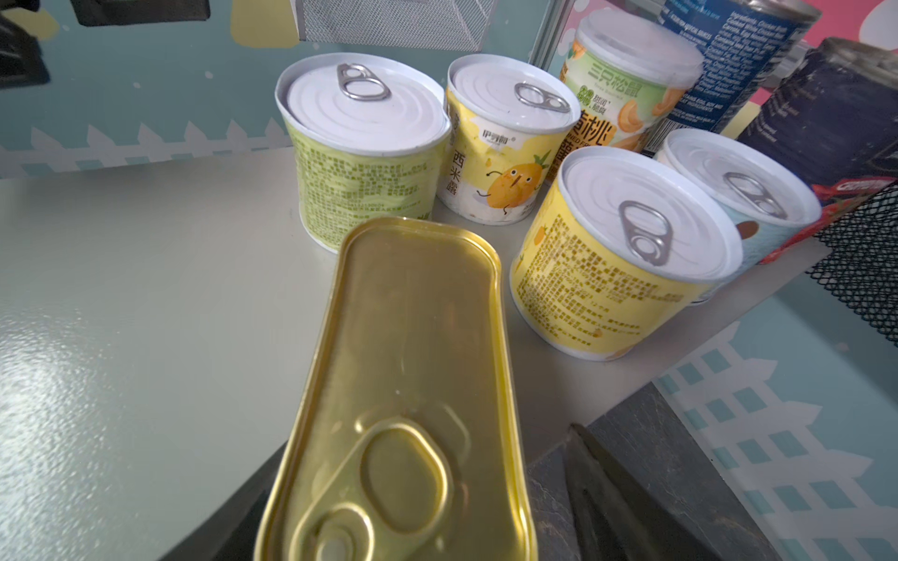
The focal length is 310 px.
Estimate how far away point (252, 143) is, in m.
0.573
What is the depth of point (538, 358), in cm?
14.9
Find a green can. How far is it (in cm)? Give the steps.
Pixel: (363, 111)
Edges: (296, 160), (450, 127)
Size in pixels = sqrt((450 - 296)**2 + (160 - 127)**2) = 157 px
True size ~ 6.5 cm
Distance = focal length * true size / size in pixels = 310 * 6.5 / 157 = 12.8 cm
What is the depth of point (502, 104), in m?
0.163
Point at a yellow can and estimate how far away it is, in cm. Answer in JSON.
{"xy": [512, 108], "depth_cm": 16.3}
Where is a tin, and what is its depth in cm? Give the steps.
Pixel: (631, 242)
Edges: (558, 176), (665, 320)
Size in pixels = sqrt((665 - 558)**2 + (320 - 176)**2) = 179 px
True size ~ 6.8 cm
Distance = focal length * true size / size in pixels = 310 * 6.8 / 179 = 11.8 cm
